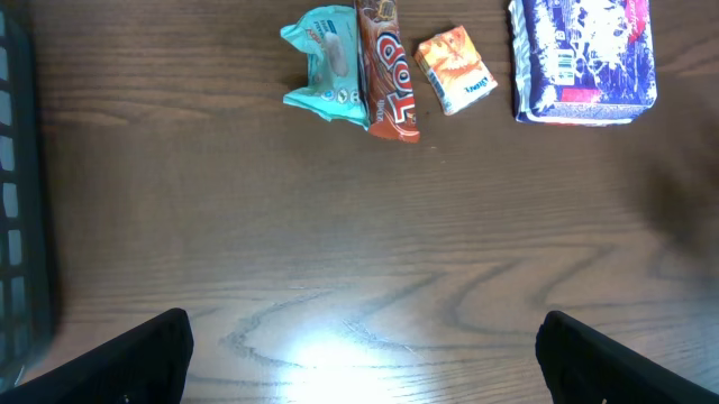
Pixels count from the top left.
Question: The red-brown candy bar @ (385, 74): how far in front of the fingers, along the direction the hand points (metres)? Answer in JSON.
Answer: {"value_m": 0.284}

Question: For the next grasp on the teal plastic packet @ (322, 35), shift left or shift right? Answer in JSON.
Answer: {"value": "left"}

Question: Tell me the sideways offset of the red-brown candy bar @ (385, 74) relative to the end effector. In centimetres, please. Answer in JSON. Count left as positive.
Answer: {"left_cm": -2.2}

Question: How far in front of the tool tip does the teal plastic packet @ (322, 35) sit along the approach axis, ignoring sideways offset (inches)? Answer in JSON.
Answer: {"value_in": 11.3}

